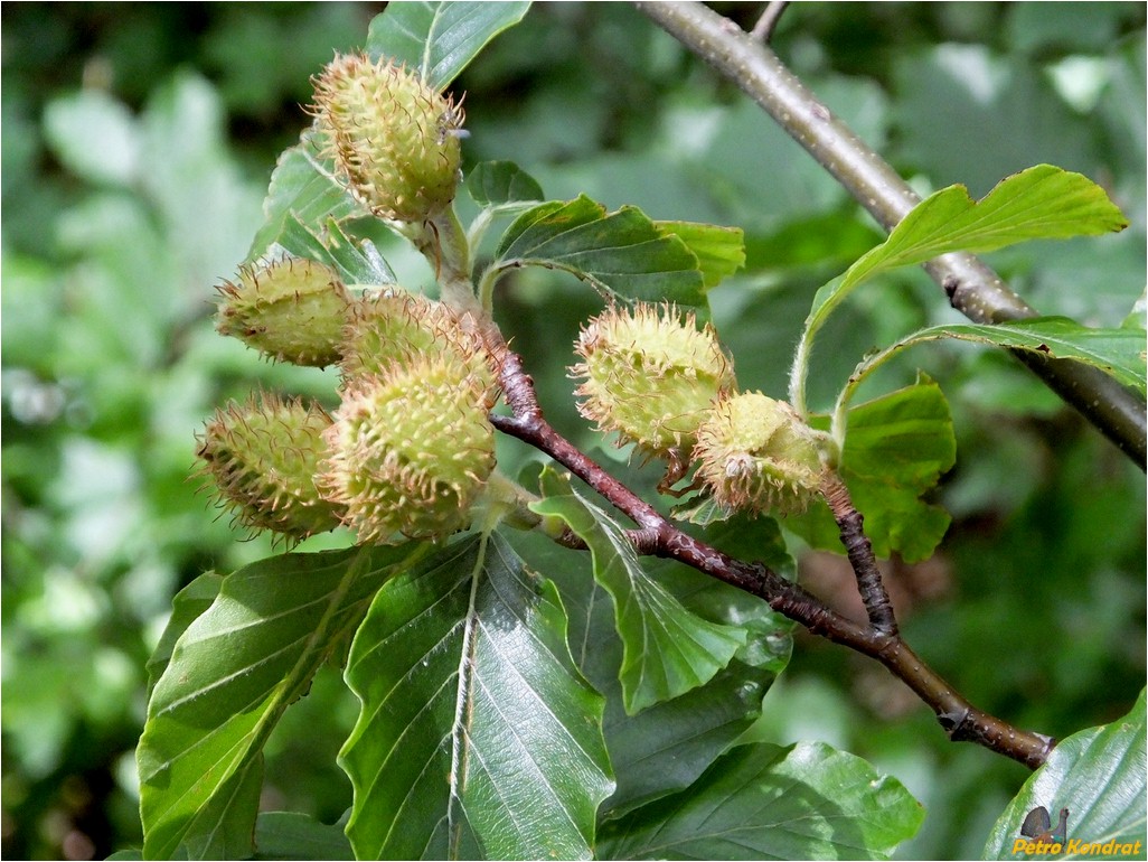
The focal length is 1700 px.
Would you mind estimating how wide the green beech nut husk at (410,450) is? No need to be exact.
0.02 metres
